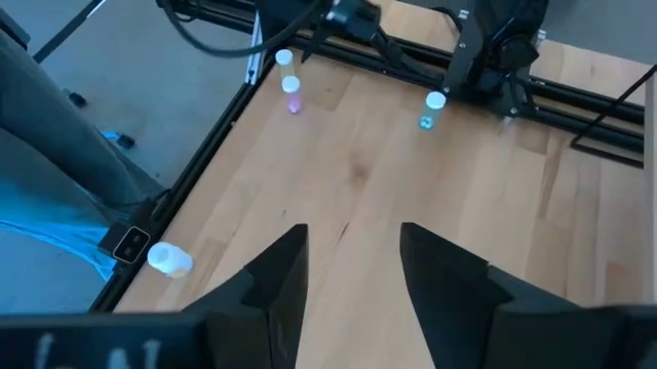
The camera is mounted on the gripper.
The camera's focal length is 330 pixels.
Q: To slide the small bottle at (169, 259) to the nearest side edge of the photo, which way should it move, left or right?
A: Left.
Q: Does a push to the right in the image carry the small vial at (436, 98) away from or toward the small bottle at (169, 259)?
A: Away from.
